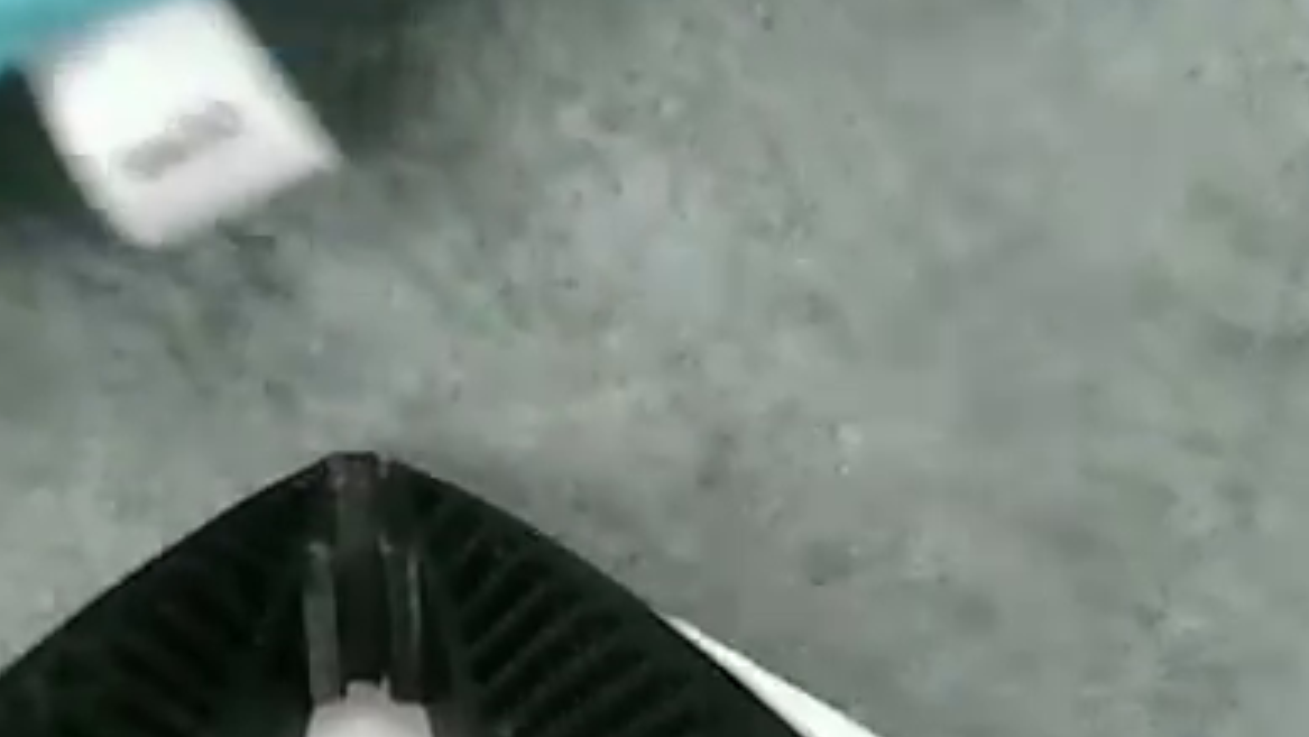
The small white tag at pixel (183, 126): how wide? Roughly is fine. That'd be about 14mm.
Give the depth of the small white tag at pixel (183, 126) relative to the camera. Roughly is fine. Looks like 92mm.
